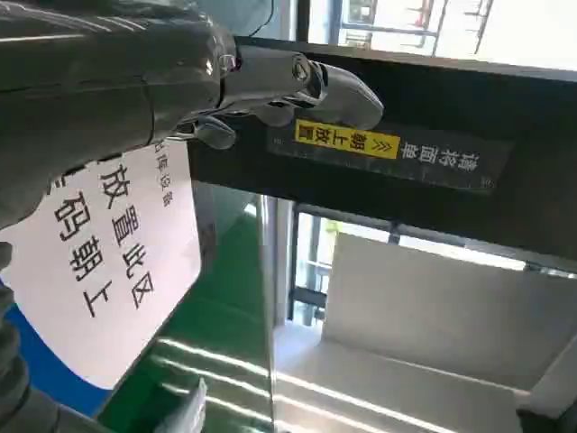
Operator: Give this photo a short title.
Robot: Robot hand near Chinese signs
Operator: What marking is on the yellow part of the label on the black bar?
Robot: Black Chinese characters and arrow-like chevrons
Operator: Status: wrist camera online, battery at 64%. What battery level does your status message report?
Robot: 64%
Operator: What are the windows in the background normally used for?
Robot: They let daylight into the building and let people see out.
Operator: Check whether the distance from the camera to the spot at <568, 194> is below 67 centimetres.
Robot: Yes
Operator: How far does the camera sit from the point at <436, 172> in cm? Use a full sentence.
Robot: The camera is separated from the point at <436, 172> by 30.6 centimetres.
